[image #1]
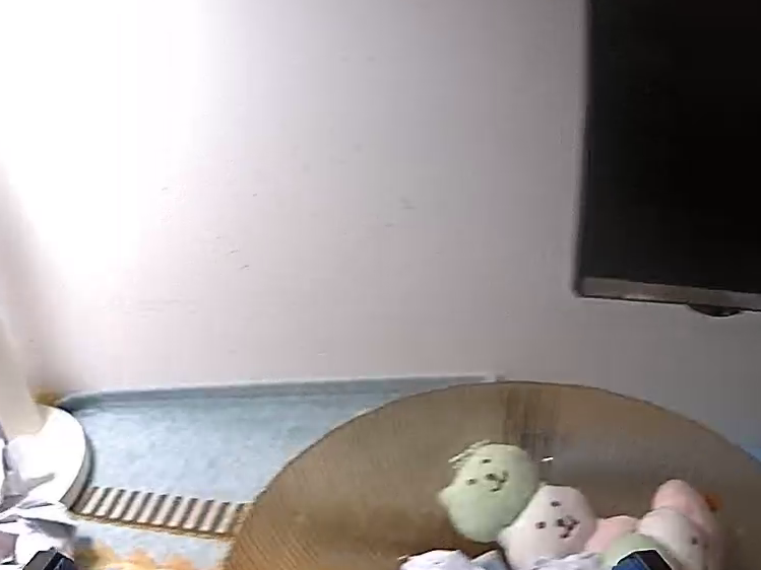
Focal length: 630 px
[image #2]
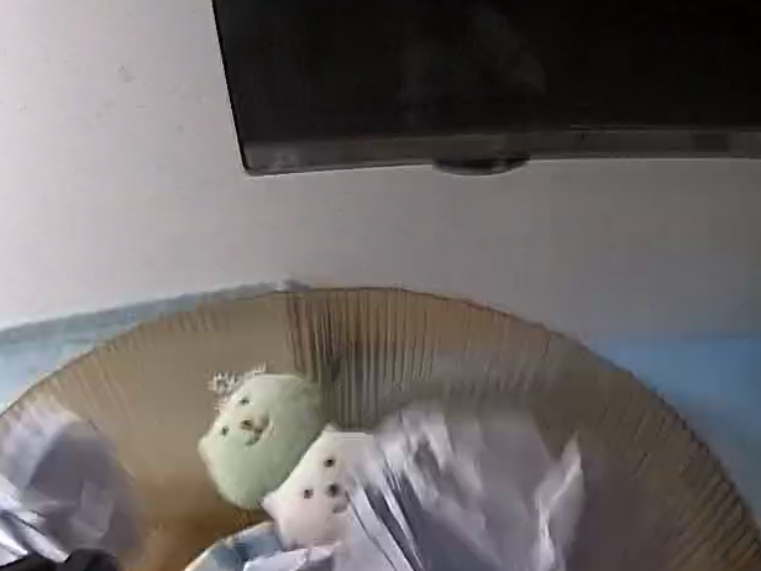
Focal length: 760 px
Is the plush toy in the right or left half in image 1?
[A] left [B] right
[B]
